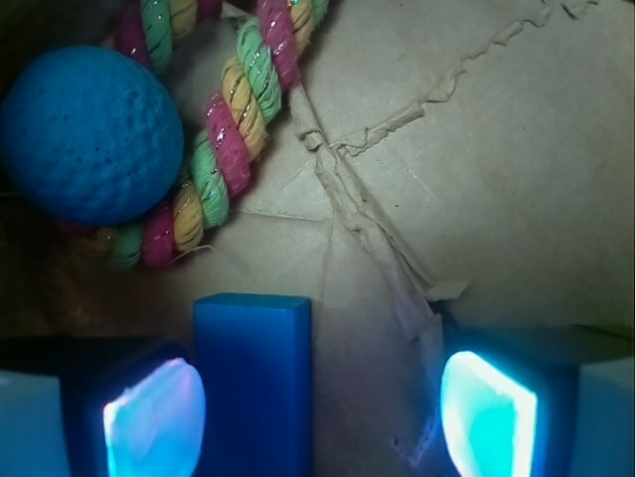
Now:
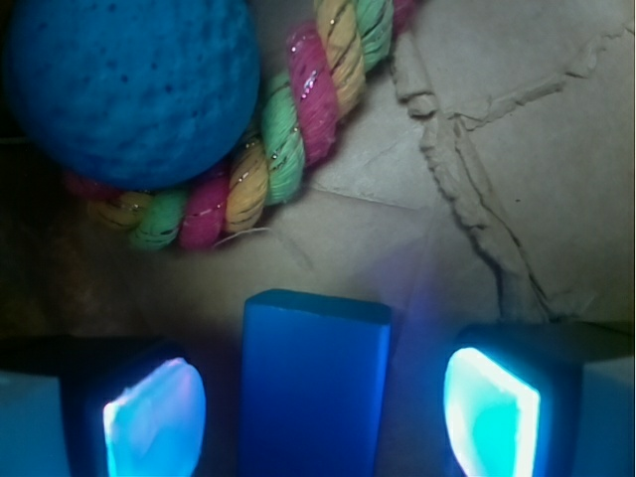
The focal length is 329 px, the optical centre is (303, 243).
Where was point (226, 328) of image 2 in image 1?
[188, 327]
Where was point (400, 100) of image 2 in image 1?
[300, 138]
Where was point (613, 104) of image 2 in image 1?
[470, 119]
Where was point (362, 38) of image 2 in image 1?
[257, 99]
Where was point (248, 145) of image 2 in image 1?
[183, 185]
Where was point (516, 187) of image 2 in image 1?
[394, 196]
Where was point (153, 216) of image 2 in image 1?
[120, 243]
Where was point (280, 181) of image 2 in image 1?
[210, 209]
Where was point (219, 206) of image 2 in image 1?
[167, 232]
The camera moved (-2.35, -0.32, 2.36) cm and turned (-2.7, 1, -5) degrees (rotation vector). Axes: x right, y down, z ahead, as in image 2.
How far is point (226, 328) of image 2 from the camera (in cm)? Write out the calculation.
Same point in image 1: (188, 327)
Lens distortion: small
Corrected for the turn = (188, 327) rotated by (2.7, -1, 5) degrees = (177, 301)
Disparity in x = 177 - 226 = -49 px
Pixels from centre = 177 - 303 = -126 px
Depth = (focal length * move right - pixels from centre * move ahead) / disparity = (329 * (-2.35) - (-126) * 2.36) / (-49) = (-773.15 - (-297.36)) / (-49) = -475.79 / (-49) = 9.7 cm
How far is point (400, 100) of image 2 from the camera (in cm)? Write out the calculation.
Same point in image 1: (300, 138)
Lens distortion: small
Corrected for the turn = (300, 138) rotated by (2.7, -1, 5) degrees = (304, 121)
Disparity in x = 304 - 400 = -96 px
Pixels from centre = 304 - 303 = 1 px
Depth = (focal length * move right - pixels from centre * move ahead) / disparity = (329 * (-2.35) - 1 * 2.36) / (-96) = (-773.15 - 2.36) / (-96) = -775.51 / (-96) = 8.1 cm
